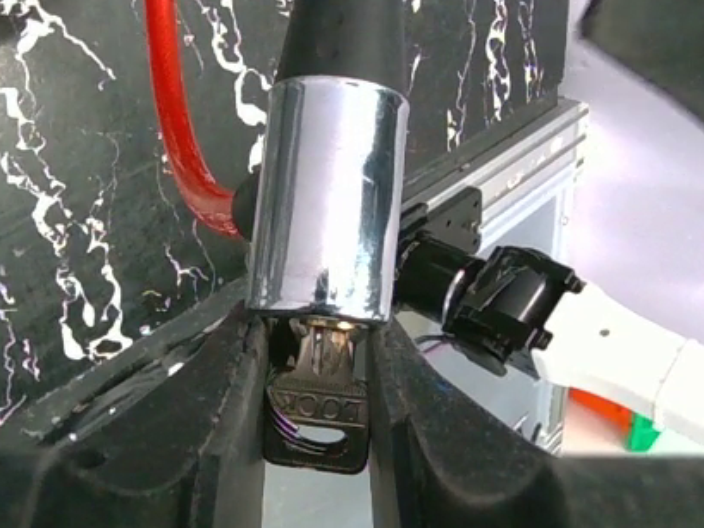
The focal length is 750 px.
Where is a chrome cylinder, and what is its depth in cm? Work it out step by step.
Pixel: (329, 195)
Edges: (317, 314), (340, 78)
Size in pixels = √((340 − 317)² + (314 − 78)²) = 237 px
Real size ≈ 3.9 cm
Distance = focal length × real size ÷ size in pixels = 750 × 3.9 ÷ 237 = 12.3 cm
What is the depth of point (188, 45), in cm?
40.2
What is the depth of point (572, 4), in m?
0.695
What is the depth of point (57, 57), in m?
0.351
